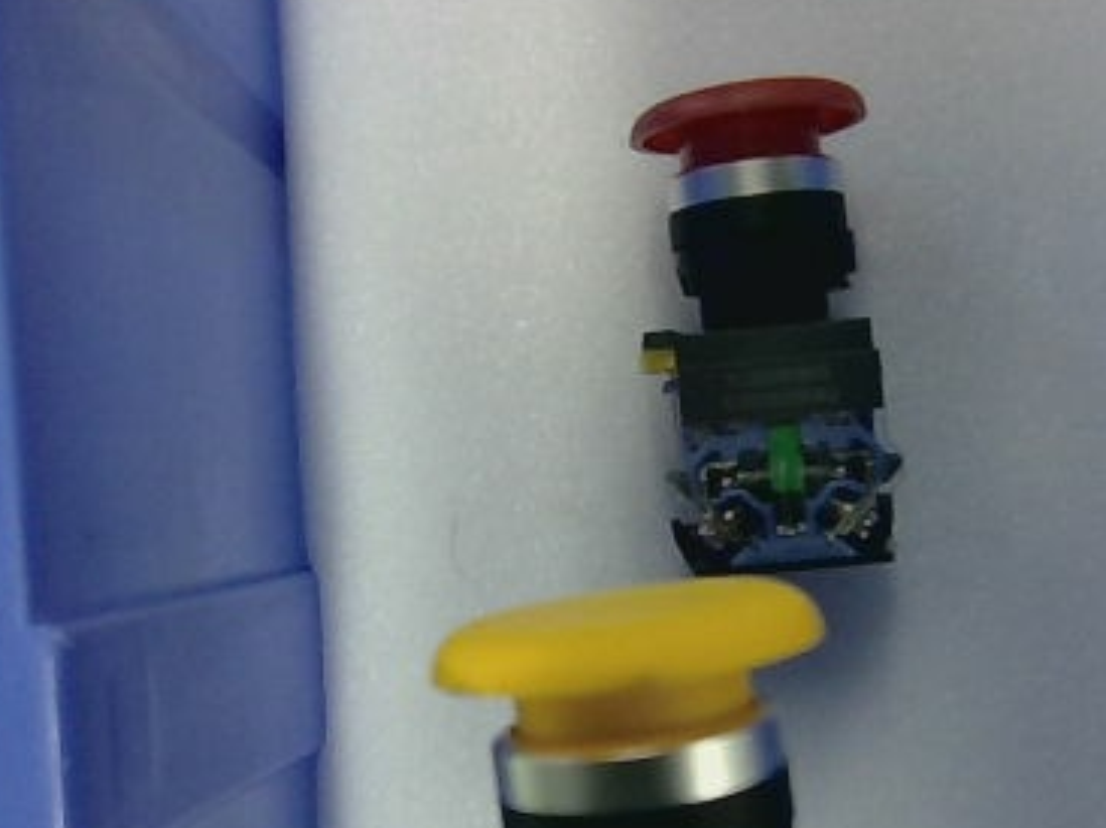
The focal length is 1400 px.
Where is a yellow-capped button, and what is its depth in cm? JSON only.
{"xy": [633, 669], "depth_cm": 13.2}
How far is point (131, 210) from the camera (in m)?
0.19
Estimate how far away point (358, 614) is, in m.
0.26
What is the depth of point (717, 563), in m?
0.23
